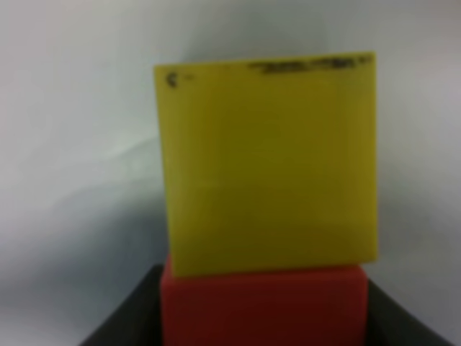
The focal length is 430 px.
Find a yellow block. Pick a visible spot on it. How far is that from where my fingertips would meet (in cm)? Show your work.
Where the fingertips would meet: at (245, 287), depth ≈ 12.0 cm
Yellow block: at (268, 138), depth ≈ 8.5 cm
Ahead = object depth − fingertip depth = 8.5 − 12.0 = -3.5 cm
Right of the fingertips ≈ 0.3 cm
Down from the fingertips ≈ -3.8 cm
Distance = √(ahead² + right² + down²) = √((-3.5)² + 0.3² + (-3.8)²) = 5.2 cm
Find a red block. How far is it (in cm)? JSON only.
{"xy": [315, 308], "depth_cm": 9.3}
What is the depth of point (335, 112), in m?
0.09
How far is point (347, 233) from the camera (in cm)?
9.2
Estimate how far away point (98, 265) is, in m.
0.12
